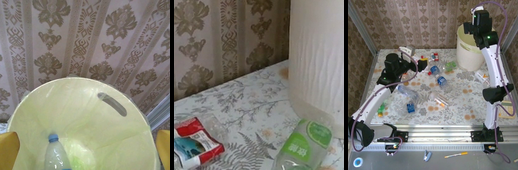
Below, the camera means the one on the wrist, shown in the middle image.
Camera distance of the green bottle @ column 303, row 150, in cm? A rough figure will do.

47 centimetres or so.

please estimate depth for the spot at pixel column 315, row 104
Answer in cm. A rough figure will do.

I'd say 54 centimetres.

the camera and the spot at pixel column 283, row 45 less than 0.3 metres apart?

no

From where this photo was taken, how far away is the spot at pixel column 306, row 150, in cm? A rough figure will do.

I'd say 47 centimetres.

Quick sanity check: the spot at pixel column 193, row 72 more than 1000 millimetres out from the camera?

no

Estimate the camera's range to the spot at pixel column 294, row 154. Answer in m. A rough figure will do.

Roughly 0.46 metres from the viewpoint.

